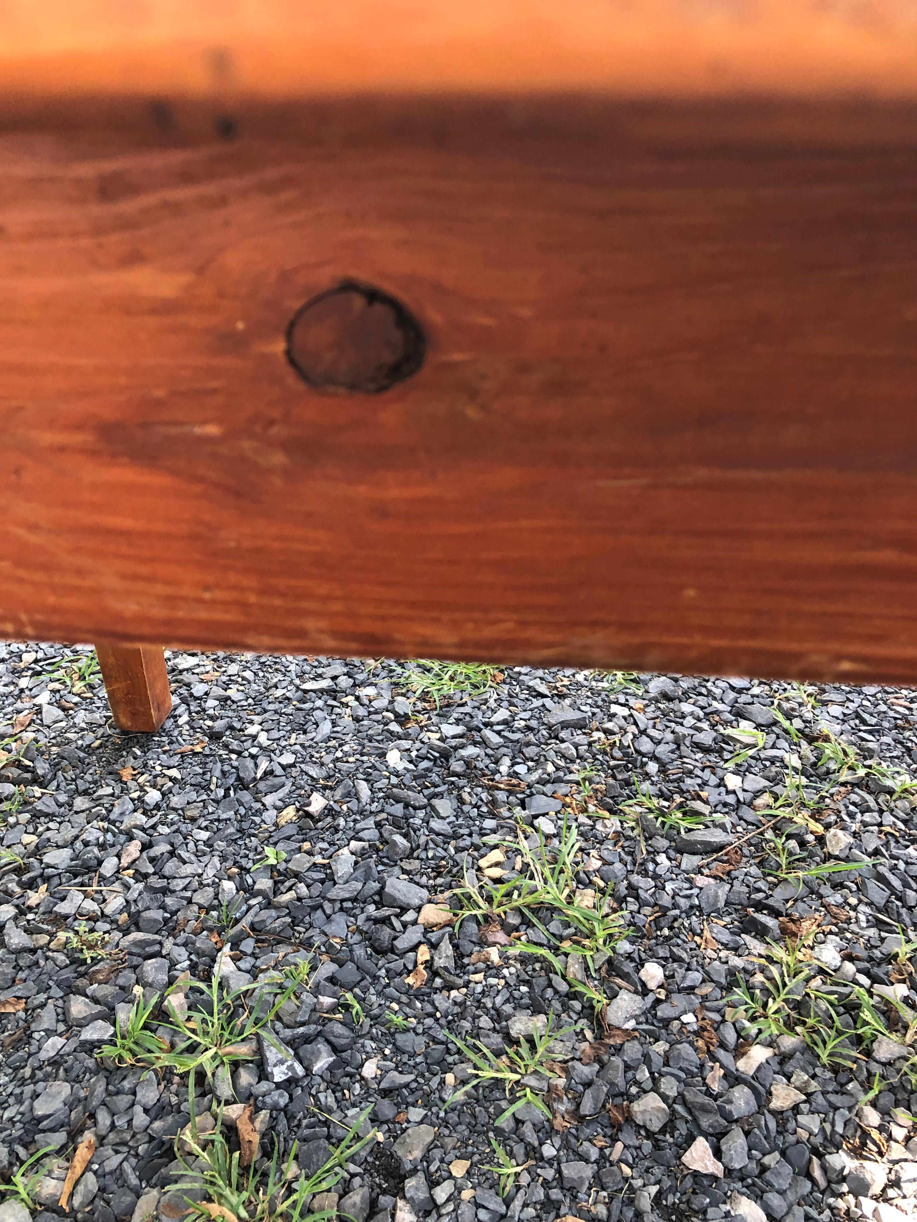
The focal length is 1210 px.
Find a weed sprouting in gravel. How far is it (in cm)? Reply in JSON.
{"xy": [201, 1029], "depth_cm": 99.9}
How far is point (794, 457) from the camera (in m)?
0.465
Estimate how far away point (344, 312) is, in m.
0.459
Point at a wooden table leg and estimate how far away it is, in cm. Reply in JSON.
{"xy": [136, 686], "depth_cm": 126.8}
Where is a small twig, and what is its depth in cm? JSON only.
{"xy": [741, 840], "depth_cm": 117.5}
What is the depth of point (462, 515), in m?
0.475
